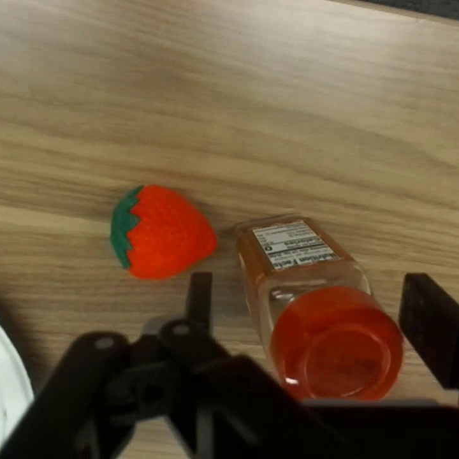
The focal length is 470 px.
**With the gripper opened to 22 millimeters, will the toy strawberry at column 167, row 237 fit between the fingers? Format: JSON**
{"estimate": false}

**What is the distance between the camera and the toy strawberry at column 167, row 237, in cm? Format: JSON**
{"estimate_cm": 20.4}

